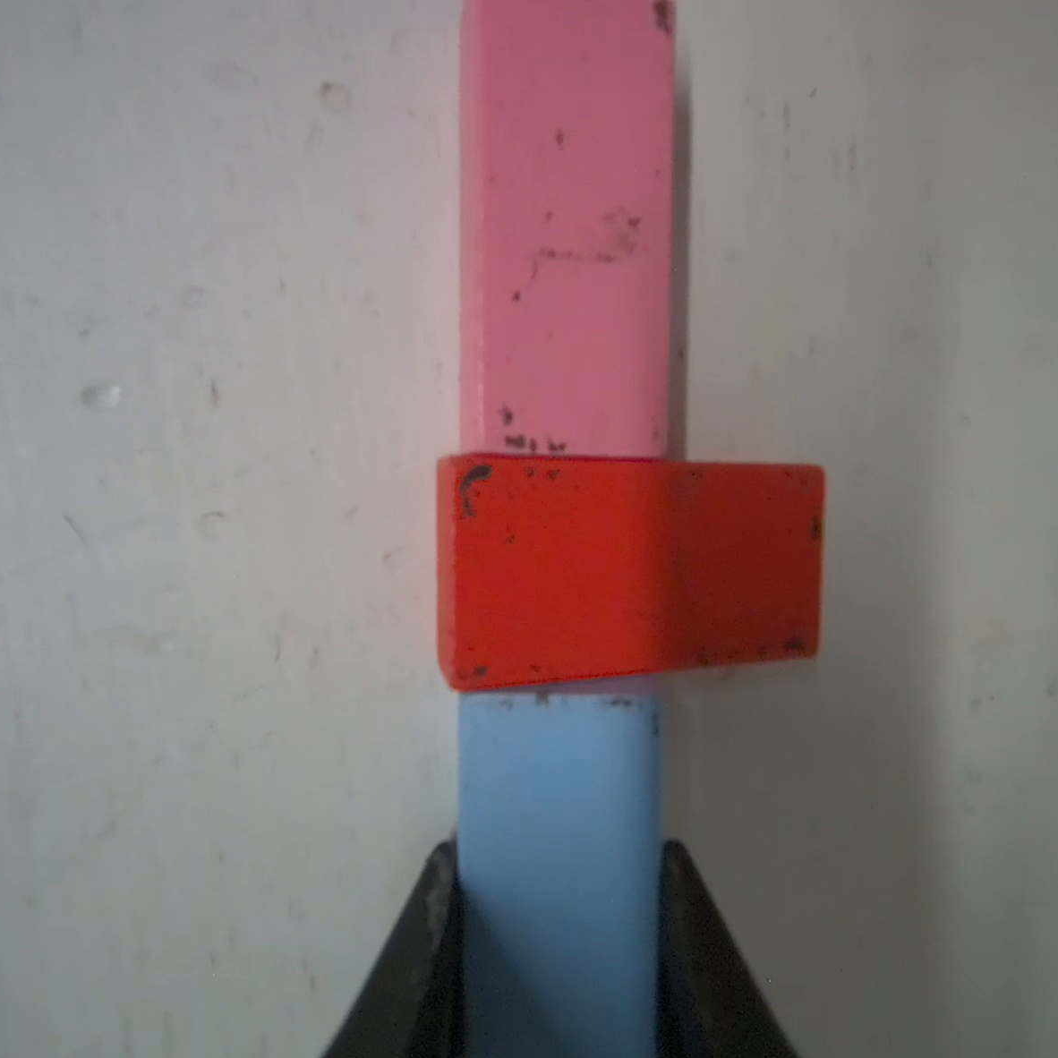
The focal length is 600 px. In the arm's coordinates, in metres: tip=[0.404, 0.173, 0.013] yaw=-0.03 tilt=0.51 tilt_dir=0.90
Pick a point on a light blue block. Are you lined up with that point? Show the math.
Light blue block: pixel (559, 755)
Where the gripper would land: (562, 874)
Offset right in the picture ≈ -0.004 m
Offset up in the picture ≈ 0.023 m
Picture right, in the arm's axes = (cos(yaw), sin(yaw)) = (cos(-0.03), sin(-0.03)) = (1.000, -0.030)
Picture up, in the arm's axes = (-sin(yaw), cos(yaw)) = (0.030, 1.000)
Move = offset right * picture right + offset up * picture up = -0.004 * (1.000, -0.030) + 0.023 * (0.030, 1.000) = (-0.003, 0.023) m
New position = tip + move = (0.404, 0.173) + (-0.003, 0.023) = (0.401, 0.196) m
Distance to move = sqrt((-0.003)^2 + 0.023^2) = 0.023 m
Lined up (within 0.02 m)? 0.023 >= 0.02, so no
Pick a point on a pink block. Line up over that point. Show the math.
Pink block: pixel (566, 64)
Where the gripper would land: (562, 874)
Offset right in the picture ≈ -0.003 m
Offset up in the picture ≈ 0.109 m
Picture right, in the arm's axes = (cos(yaw), sin(yaw)) = (cos(-0.03), sin(-0.03)) = (1.000, -0.030)
Picture up, in the arm's axes = (-sin(yaw), cos(yaw)) = (0.030, 1.000)
Move = offset right * picture right + offset up * picture up = -0.003 * (1.000, -0.030) + 0.109 * (0.030, 1.000) = (0.000, 0.109) m
New position = tip + move = (0.404, 0.173) + (0.000, 0.109) = (0.404, 0.282) m
Distance to move = sqrt(0.000^2 + 0.109^2) = 0.109 m
Lined up already (within 0.02 m)? 0.109 >= 0.02, so no
